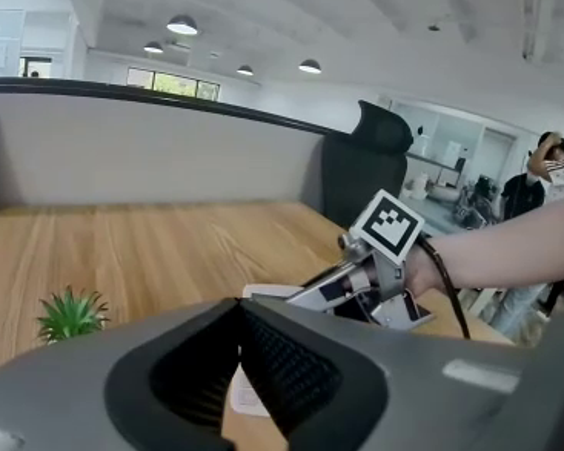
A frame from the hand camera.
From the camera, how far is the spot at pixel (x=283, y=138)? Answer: 70.2 centimeters
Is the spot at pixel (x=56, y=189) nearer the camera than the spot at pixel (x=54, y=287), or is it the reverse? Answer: the spot at pixel (x=54, y=287)
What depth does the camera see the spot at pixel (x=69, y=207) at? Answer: 38.2 centimeters
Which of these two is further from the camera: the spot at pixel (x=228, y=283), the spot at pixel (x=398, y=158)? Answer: the spot at pixel (x=398, y=158)
